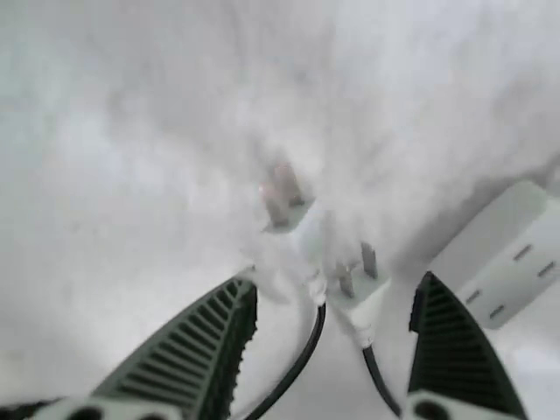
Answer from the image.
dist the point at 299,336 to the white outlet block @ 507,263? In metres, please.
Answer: 0.095 metres.
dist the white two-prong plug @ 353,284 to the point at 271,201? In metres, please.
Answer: 0.051 metres.
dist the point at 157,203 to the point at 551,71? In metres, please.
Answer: 0.139 metres.
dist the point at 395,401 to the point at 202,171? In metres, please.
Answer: 0.159 metres.
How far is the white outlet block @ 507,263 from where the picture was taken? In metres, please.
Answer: 0.150 metres.
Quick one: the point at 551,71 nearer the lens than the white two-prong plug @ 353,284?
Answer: Yes.
